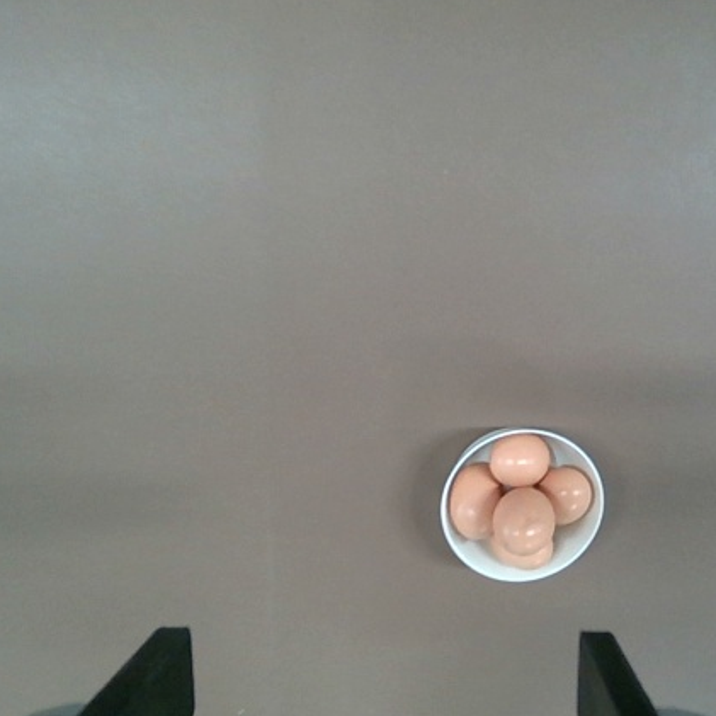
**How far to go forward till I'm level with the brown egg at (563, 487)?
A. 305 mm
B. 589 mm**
A

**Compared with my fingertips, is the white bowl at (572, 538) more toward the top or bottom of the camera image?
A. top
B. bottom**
A

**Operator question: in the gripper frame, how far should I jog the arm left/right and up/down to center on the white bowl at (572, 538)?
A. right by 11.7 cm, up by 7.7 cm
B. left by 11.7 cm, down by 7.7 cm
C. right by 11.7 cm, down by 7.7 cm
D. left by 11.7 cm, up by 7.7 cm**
C

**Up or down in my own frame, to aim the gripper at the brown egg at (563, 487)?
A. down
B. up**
A

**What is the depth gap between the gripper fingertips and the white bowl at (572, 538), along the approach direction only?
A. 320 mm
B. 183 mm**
A

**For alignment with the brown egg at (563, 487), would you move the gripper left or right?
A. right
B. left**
A

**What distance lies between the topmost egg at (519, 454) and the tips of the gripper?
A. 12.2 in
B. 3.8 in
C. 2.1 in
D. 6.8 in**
A

